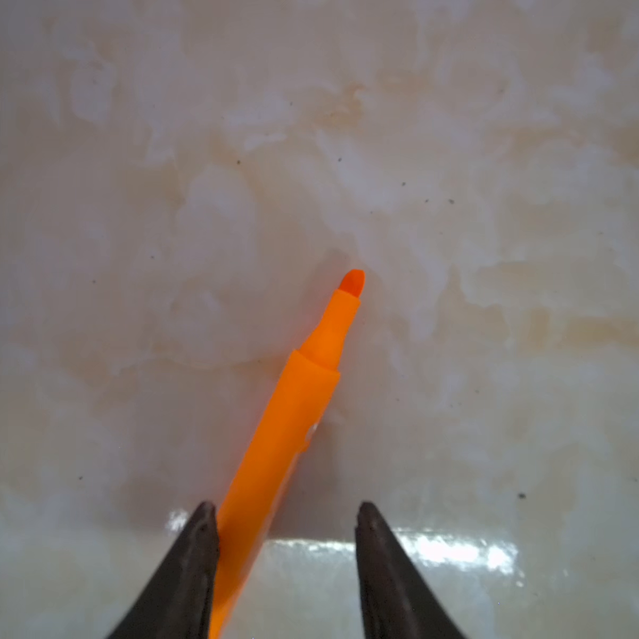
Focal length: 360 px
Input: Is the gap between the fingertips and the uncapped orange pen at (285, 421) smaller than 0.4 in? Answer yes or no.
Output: No.
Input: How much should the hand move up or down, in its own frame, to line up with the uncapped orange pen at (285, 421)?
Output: Up by 0.8 in.
